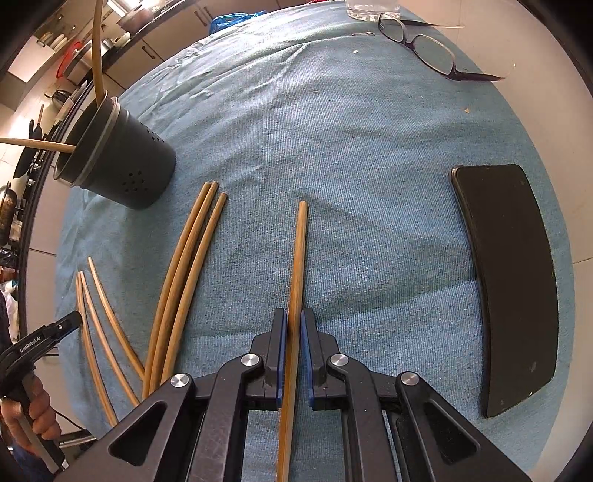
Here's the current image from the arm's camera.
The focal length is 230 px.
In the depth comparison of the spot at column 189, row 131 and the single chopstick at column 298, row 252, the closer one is the single chopstick at column 298, row 252.
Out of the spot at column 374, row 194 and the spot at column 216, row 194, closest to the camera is the spot at column 374, row 194.
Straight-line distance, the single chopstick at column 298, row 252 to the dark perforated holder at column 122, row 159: 153 mm.
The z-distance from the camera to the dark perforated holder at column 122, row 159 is 128 mm.
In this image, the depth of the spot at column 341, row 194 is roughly 135 mm.
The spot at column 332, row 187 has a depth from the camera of 137 mm.
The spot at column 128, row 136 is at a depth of 123 mm.
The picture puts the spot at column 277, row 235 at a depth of 141 mm.
